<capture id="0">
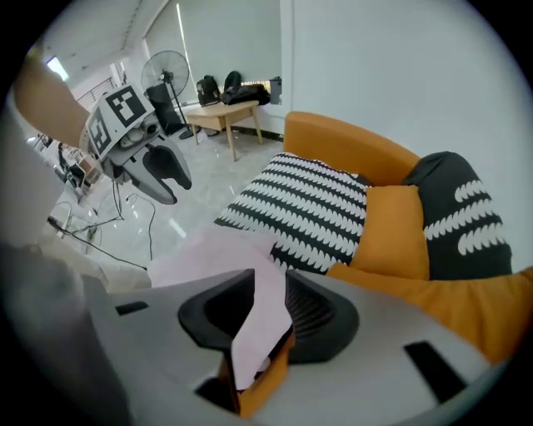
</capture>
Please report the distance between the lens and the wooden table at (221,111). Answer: The depth is 32.6 inches.
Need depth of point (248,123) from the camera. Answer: About 52.4 inches from the camera.
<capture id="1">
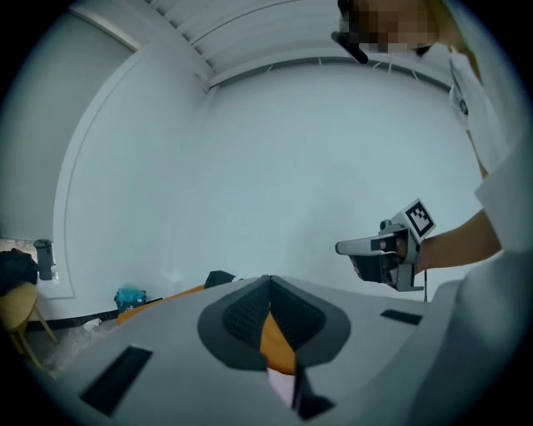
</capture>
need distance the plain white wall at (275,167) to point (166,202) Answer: Somewhere around 41.2 inches.
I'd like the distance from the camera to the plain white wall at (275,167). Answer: 31.3 inches from the camera.
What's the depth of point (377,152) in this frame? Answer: It's about 23.1 inches away.
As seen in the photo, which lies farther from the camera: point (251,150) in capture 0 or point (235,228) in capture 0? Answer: Point (251,150) in capture 0 is the more distant one.
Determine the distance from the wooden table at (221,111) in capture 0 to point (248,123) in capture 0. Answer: Just about 22.6 inches.
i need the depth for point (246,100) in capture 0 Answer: Estimated at 37.9 inches.
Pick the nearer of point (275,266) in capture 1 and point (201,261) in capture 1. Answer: Point (275,266) in capture 1 sits closer.
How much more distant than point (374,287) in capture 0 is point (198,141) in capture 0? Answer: 53.1 inches behind.
